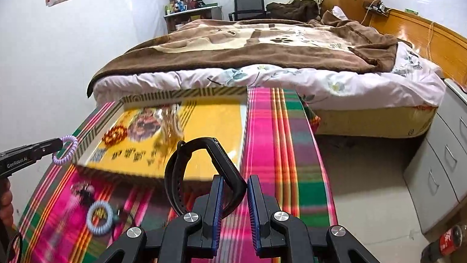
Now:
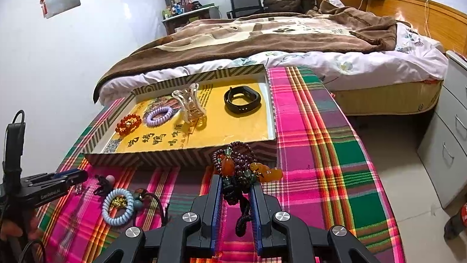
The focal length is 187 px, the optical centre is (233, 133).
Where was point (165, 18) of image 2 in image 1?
[167, 14]
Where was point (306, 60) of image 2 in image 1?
[297, 77]
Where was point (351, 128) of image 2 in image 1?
[321, 163]
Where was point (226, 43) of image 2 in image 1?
[222, 49]
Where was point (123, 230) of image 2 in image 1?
[103, 238]
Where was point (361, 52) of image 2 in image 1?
[355, 72]
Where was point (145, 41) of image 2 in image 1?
[144, 36]
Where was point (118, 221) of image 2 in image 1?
[99, 231]
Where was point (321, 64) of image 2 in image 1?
[312, 83]
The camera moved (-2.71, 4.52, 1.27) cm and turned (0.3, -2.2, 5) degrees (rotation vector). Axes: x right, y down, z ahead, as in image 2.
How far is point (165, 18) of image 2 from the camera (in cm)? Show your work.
Match in image 1: (167, 14)
Lens distortion: too large to triangulate
Depth by eye ≈ 220.4 cm
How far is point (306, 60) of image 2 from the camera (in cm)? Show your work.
Match in image 1: (297, 77)
Lens distortion: too large to triangulate
Depth by eye ≈ 57.6 cm
